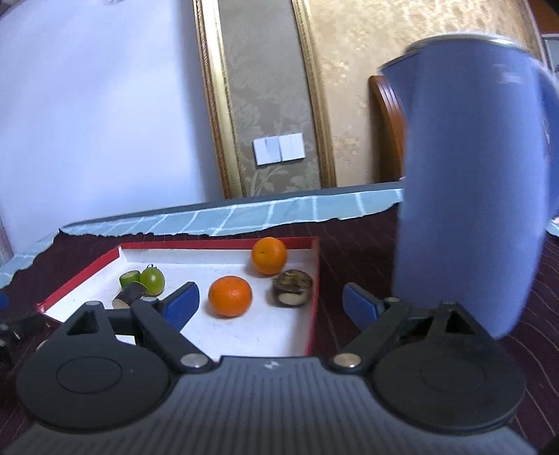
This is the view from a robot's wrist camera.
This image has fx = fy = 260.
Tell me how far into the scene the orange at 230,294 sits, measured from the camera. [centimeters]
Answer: 23.1 cm
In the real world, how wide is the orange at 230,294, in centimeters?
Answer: 4.2 cm
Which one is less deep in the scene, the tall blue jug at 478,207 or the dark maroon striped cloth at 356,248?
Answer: the tall blue jug
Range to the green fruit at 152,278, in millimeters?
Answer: 282 mm
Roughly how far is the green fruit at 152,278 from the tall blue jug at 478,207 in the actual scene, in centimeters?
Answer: 32.3 cm
